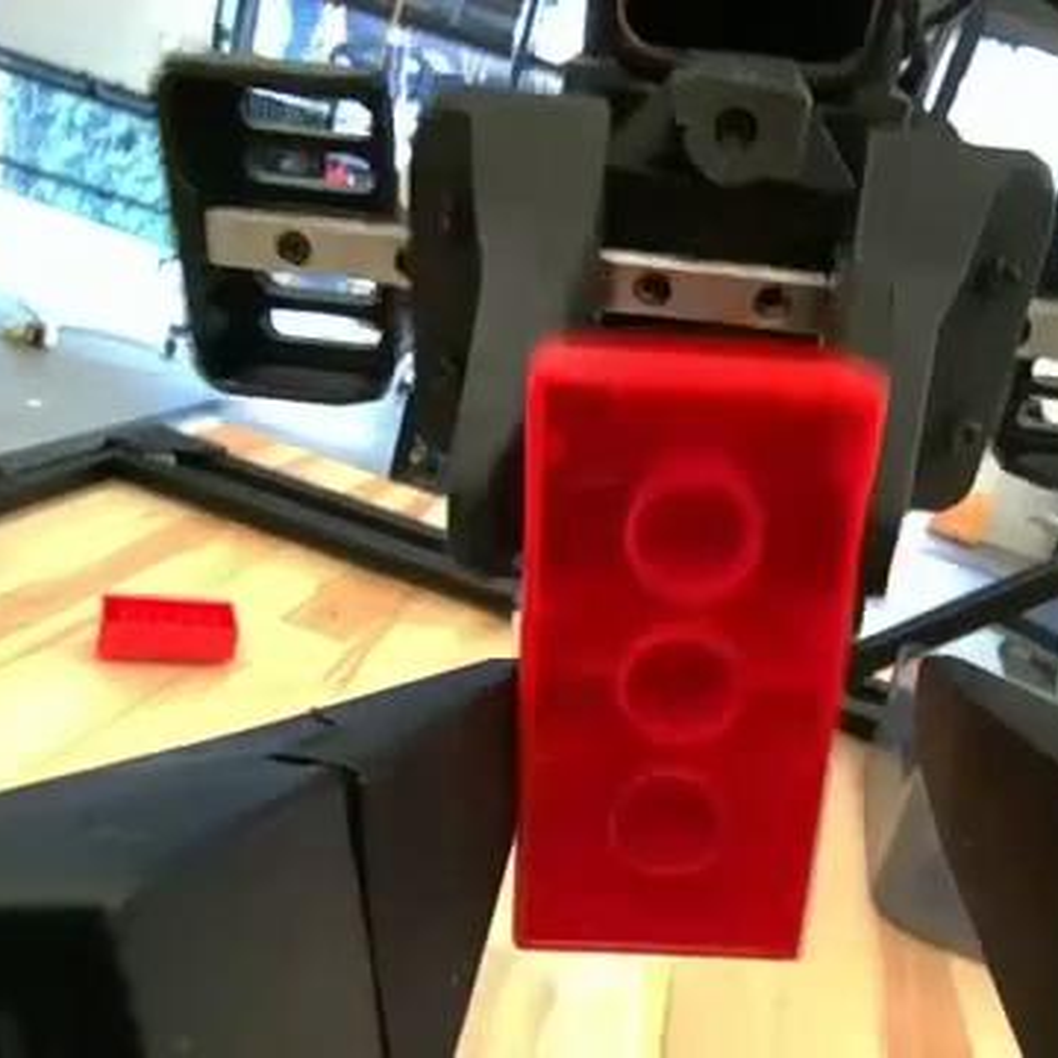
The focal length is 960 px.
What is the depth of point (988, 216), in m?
0.14
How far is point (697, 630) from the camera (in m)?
0.10
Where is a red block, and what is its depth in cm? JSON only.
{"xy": [697, 436], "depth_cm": 9.0}
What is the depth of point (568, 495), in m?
0.09
